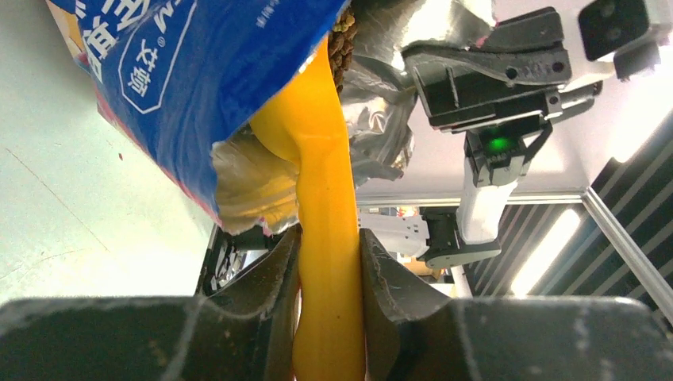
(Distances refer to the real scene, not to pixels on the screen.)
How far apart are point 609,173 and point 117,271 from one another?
2.690 meters

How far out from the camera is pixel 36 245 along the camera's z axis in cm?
20.3

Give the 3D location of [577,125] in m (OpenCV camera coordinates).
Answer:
(0.578, -0.161, 0.818)

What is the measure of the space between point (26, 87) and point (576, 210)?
2.990 m

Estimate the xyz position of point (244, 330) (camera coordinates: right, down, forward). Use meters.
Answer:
(-0.013, 0.019, 0.045)

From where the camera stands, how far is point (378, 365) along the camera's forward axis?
0.070 m

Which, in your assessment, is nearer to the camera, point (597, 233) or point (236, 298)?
point (236, 298)

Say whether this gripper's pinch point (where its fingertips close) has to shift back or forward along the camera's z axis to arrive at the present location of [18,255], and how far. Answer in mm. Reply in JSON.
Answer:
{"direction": "forward", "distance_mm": 42}

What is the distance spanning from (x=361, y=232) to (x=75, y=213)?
8.58 inches

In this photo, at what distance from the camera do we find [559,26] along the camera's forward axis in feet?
0.784

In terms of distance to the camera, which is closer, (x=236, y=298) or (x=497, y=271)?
(x=236, y=298)

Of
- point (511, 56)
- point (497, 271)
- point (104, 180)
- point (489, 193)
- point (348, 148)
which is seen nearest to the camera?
point (348, 148)

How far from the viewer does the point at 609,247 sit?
86.00 inches

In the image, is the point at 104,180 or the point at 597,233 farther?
the point at 597,233

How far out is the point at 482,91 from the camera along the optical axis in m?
0.258

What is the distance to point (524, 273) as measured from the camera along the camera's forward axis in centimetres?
307.2

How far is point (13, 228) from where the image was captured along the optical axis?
0.189 m

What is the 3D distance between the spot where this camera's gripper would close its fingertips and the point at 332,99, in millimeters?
58

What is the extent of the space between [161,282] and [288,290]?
1.082 feet

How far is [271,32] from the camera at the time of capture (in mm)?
109

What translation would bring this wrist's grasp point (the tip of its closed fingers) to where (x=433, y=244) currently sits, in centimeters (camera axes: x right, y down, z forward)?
(16.3, 7.1, 42.7)

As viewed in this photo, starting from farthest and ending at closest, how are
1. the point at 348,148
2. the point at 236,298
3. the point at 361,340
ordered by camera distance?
the point at 348,148, the point at 361,340, the point at 236,298

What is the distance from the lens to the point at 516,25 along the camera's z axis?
239 mm

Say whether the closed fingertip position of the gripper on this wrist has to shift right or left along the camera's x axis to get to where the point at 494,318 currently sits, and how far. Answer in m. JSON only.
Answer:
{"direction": "right", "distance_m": 0.017}

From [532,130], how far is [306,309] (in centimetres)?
33.9

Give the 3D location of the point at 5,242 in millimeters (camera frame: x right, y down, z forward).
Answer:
(-182, 28, 184)

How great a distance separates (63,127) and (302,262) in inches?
8.65
